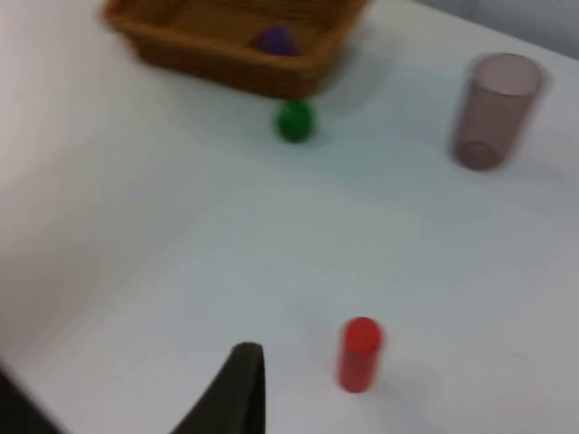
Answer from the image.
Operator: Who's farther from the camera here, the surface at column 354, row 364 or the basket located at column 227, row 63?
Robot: The basket located at column 227, row 63
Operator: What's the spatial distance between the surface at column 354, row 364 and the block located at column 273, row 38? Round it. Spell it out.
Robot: Forty-three centimetres
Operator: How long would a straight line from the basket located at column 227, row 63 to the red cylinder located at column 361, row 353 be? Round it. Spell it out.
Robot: Thirty-seven centimetres
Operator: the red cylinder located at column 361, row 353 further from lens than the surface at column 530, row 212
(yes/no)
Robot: No
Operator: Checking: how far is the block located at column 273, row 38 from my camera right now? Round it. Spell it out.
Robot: Sixty-six centimetres
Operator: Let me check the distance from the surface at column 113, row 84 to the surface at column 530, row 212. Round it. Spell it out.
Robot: Forty-nine centimetres
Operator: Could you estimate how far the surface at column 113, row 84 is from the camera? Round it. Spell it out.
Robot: Sixty-seven centimetres
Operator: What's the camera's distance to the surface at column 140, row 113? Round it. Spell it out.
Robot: Sixty-three centimetres
